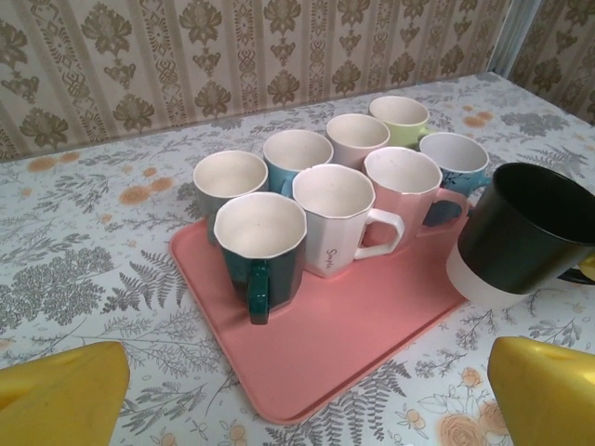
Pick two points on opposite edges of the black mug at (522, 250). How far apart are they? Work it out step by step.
Physical span ≈ 12.6 cm
Edges: (492, 307), (563, 176)
Apparent span = sqrt((563 - 492)^2 + (307 - 176)^2) = 149 px
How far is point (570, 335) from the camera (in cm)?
37.9
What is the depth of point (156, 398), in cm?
32.5
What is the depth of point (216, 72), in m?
0.65
